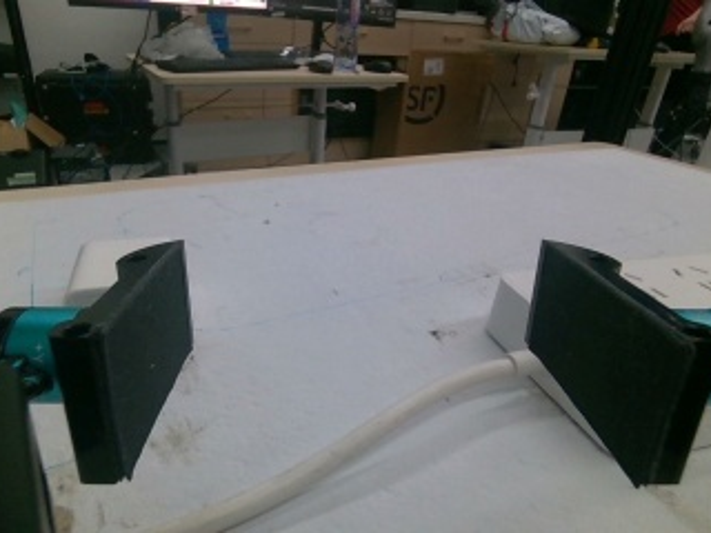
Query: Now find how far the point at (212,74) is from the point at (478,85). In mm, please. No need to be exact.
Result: about 1838mm
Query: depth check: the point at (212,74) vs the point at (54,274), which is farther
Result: the point at (212,74)
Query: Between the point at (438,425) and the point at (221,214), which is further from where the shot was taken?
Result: the point at (221,214)
